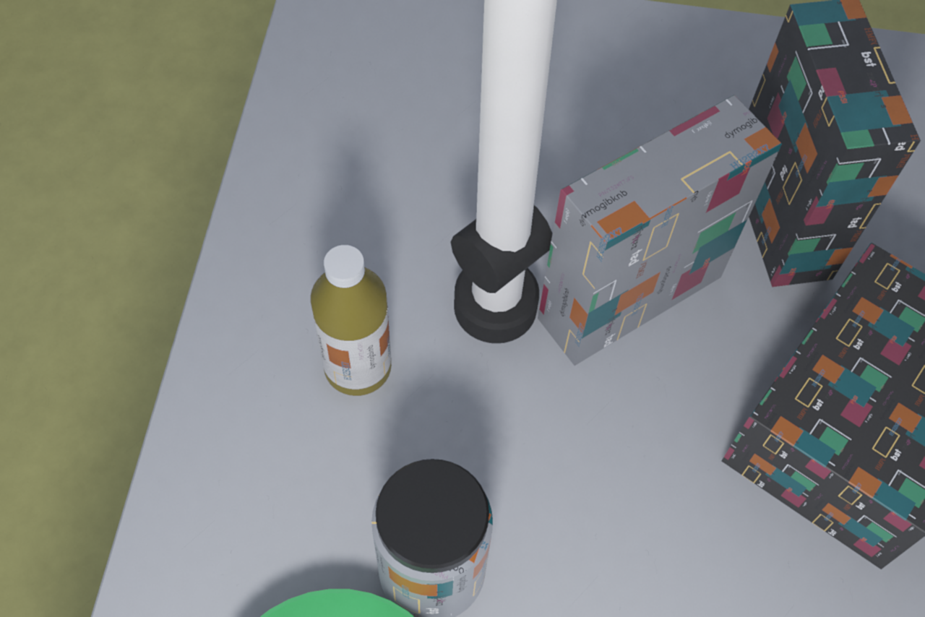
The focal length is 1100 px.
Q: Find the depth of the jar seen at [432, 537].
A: 0.765m.
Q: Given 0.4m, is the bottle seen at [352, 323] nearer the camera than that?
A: No.
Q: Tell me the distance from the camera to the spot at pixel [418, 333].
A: Looks like 1.012m.
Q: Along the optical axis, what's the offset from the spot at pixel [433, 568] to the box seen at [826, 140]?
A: The gap is 0.133m.
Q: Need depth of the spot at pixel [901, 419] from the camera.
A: The camera is 0.875m from the spot at pixel [901, 419].
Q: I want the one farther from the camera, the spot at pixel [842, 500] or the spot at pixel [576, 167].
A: The spot at pixel [576, 167] is the farther one.
